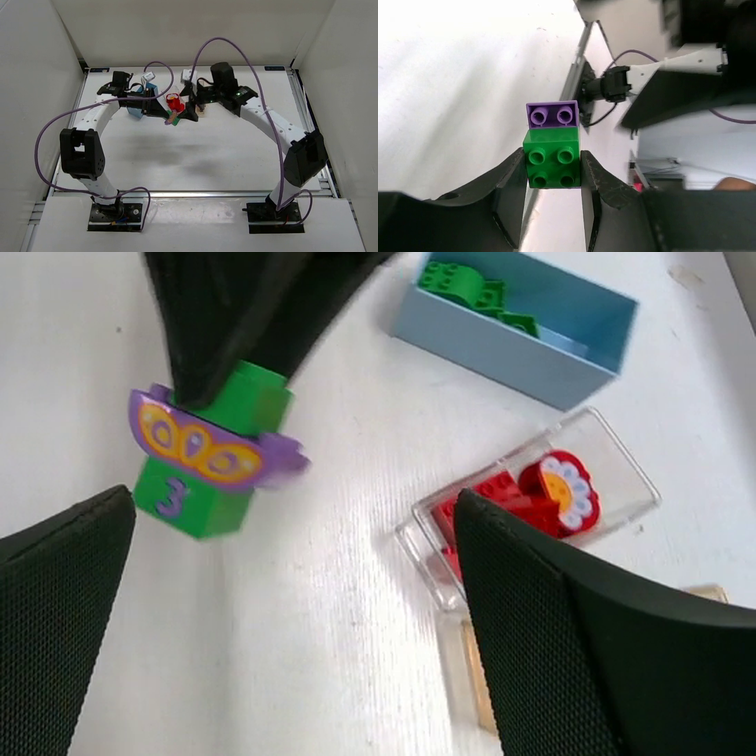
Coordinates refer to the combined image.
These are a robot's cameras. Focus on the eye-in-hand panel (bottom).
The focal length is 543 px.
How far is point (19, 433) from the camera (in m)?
0.408
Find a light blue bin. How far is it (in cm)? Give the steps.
Position in the image: (494, 354)
Endpoints: (493, 379), (543, 262)
Size in the image = √((543 - 493)² + (379 - 262)²) = 127 px
Real size ≈ 9.8 cm
Distance = focal length × real size / size in the image = 543 × 9.8 / 127 = 41.9 cm
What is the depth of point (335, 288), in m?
0.203
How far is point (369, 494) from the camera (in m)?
0.416
